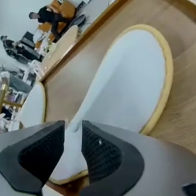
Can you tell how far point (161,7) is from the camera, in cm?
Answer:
10 centimetres.
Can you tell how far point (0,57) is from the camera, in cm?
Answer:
243 centimetres.
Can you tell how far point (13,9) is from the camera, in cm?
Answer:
185 centimetres.
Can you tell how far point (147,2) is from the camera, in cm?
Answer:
12 centimetres.
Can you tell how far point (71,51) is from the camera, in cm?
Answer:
24 centimetres.
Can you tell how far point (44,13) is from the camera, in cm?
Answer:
176 centimetres.
